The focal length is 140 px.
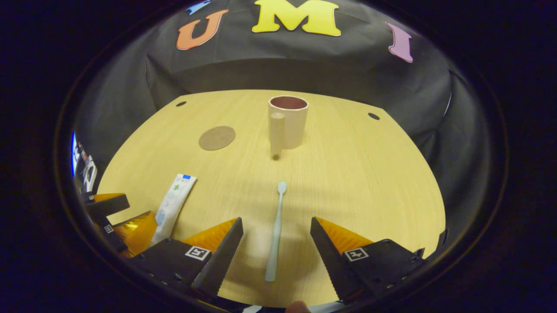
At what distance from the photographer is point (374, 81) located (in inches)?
14.90

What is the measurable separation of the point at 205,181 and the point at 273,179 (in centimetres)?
12.7

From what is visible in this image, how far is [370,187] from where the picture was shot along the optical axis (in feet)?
0.772

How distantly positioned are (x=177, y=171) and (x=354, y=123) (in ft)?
1.647

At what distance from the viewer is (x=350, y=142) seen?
316 mm

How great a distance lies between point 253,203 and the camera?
0.218 m

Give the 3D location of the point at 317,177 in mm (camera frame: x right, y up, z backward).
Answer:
(73, -14, -252)

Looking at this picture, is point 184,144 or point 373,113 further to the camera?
point 373,113

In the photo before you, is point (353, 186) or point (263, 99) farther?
point (263, 99)

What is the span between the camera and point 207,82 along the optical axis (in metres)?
0.511

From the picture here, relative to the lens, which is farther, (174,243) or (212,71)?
(212,71)

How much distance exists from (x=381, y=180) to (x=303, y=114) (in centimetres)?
22.3

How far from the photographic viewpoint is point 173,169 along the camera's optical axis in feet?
0.844

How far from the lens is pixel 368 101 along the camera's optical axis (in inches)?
18.73

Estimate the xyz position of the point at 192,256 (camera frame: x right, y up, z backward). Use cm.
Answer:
(-5.2, -6.1, -6.0)

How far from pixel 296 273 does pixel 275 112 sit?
29.2 cm

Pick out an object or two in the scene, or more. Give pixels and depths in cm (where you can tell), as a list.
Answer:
- pale toothbrush (276,231): 18.1 cm
- toothpaste tube (172,206): 19.0 cm
- beige cup (287,121)

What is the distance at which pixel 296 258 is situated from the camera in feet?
0.533
